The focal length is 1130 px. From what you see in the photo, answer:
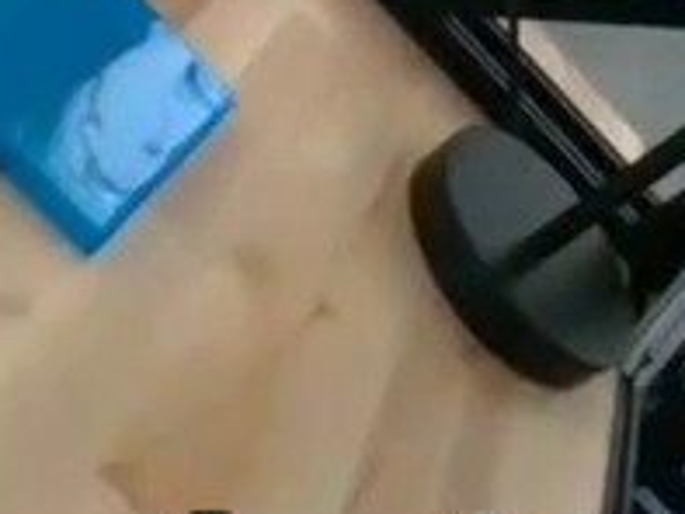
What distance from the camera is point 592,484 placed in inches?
24.88

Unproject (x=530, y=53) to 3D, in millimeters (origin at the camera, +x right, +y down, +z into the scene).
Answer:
(131, -142, 833)

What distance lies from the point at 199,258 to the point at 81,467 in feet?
0.427

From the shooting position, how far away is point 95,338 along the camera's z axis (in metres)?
0.409

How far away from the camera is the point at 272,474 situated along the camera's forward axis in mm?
441

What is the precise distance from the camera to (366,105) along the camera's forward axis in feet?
2.171

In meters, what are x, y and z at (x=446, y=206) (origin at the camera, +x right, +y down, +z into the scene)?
(0.055, -0.026, 0.624)

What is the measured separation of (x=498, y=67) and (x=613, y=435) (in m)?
0.261

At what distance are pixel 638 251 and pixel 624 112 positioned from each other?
15.8 cm

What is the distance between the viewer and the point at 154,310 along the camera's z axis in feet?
1.447

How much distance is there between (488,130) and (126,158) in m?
0.288

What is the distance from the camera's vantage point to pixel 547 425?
0.627 m

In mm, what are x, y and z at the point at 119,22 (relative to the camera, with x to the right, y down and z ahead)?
(-102, -105, 516)

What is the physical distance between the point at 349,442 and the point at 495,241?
186 millimetres

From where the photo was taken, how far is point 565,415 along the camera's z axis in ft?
2.127

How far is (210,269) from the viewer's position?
481 millimetres

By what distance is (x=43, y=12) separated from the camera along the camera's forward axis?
1.576ft
